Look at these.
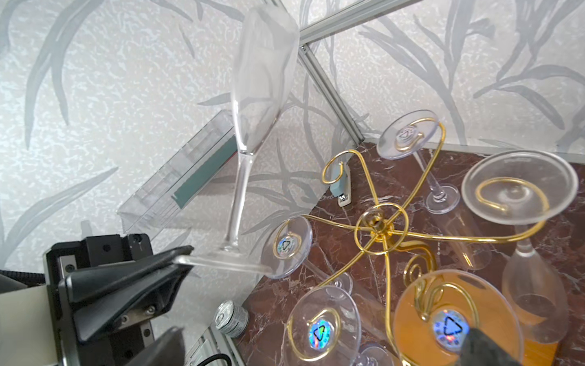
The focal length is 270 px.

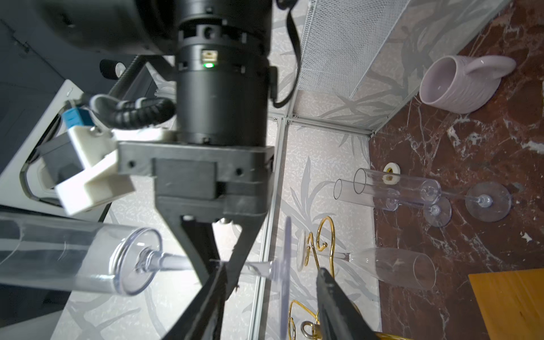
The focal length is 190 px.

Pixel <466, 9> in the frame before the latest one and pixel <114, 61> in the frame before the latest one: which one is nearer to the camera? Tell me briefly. pixel <466, 9> in the frame before the latest one
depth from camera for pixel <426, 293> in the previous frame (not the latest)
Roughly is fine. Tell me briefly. 18 centimeters, roughly.
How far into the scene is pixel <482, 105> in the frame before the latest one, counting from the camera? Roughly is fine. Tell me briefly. About 57 centimeters from the camera.
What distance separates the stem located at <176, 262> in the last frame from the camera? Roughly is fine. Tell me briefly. That's 14 centimeters.
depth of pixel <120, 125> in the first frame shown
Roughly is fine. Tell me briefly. Estimated at 69 centimeters.
